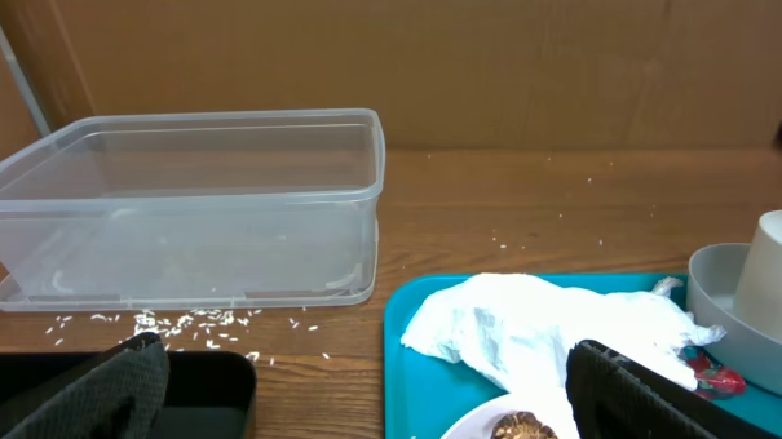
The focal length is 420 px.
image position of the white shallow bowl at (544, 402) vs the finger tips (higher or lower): Lower.
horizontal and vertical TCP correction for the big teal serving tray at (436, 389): 4.3 centimeters to the right and 15.1 centimeters down.
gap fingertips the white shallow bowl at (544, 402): 19.4 centimeters.
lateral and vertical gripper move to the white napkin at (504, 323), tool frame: 8.5 centimeters to the right and 10.9 centimeters down.
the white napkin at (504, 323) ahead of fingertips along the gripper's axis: 13.4 centimeters.
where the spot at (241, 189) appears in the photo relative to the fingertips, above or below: Above.
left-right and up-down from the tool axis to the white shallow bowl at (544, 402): 10.1 centimeters to the right and 13.4 centimeters down.
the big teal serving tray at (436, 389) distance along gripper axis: 11.9 centimeters.
